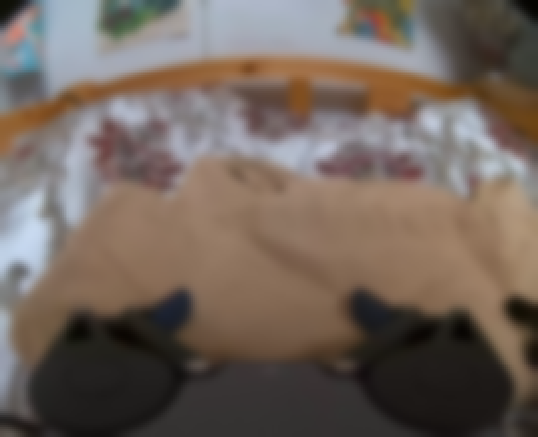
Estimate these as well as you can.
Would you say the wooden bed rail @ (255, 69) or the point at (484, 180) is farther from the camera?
the wooden bed rail @ (255, 69)
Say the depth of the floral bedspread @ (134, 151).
0.289 meters
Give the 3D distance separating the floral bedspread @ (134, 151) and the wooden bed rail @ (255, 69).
0.319 meters
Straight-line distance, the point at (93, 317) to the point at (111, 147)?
0.256 meters
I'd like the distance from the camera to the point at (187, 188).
0.253 meters
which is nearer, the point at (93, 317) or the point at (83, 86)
the point at (93, 317)
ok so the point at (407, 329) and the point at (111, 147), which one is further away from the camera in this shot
the point at (111, 147)
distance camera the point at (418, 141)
0.367 meters
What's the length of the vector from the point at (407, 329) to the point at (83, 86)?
0.693 meters
